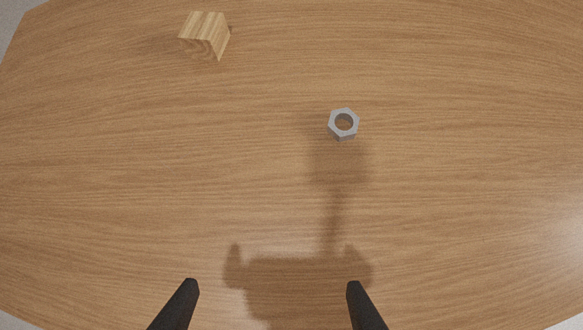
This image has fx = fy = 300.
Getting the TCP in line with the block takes 7.2 centimeters to the left and 14.7 centimeters up.
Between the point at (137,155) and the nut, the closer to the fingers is the nut.
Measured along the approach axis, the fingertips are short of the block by 16.3 centimeters.
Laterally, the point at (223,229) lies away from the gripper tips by 4.7 centimeters to the left.
